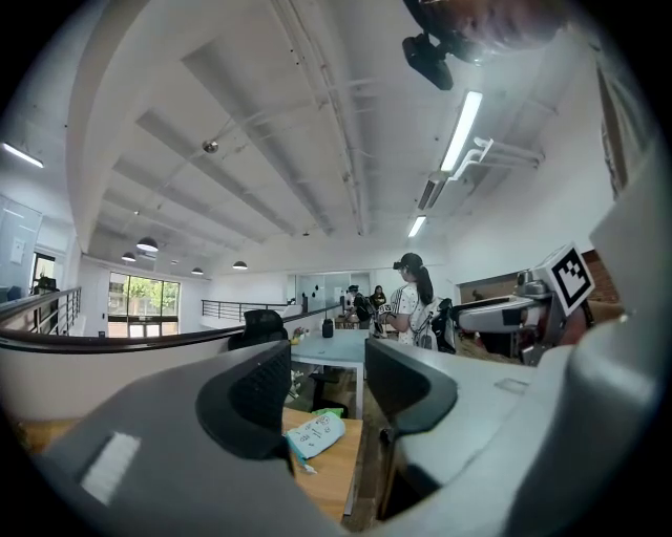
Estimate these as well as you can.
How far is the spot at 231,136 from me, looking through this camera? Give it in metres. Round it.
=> ~1.9 m.
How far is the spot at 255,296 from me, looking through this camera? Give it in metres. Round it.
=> ~5.8 m.
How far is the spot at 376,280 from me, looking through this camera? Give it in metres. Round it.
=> ~5.4 m.
